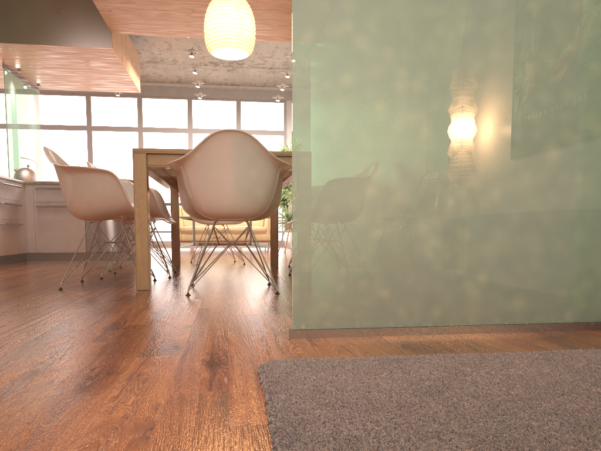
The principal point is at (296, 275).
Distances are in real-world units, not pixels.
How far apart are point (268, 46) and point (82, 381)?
8.47 m

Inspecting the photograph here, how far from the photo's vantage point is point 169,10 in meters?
5.78

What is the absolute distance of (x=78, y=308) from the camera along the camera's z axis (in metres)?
2.33

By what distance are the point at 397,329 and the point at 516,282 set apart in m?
0.45

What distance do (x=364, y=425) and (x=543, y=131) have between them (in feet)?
4.38

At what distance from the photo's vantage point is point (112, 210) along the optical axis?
3102mm

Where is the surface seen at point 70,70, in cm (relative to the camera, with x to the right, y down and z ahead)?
(-321, -292, 737)

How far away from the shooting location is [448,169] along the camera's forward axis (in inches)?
66.9

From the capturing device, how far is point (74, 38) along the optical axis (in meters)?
6.41

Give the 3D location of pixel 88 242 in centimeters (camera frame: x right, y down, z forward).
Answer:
(-239, -38, 596)

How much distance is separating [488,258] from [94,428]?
1.34 m

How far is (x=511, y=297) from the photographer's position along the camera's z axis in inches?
69.6

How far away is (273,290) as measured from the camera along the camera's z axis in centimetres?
299

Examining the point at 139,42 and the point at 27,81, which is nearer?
the point at 27,81

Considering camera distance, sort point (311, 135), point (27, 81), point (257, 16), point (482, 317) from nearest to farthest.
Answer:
point (311, 135), point (482, 317), point (257, 16), point (27, 81)

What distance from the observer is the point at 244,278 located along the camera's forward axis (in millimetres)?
3752

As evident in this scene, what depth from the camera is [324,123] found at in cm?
163

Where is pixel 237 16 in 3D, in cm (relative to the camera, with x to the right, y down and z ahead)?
(-45, -199, 397)

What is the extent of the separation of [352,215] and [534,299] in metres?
0.70

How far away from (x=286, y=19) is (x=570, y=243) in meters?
5.24

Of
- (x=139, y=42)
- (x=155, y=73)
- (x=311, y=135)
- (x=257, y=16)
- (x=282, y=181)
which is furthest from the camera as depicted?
(x=155, y=73)

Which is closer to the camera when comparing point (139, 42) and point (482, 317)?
point (482, 317)

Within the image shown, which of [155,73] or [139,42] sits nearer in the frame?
[139,42]
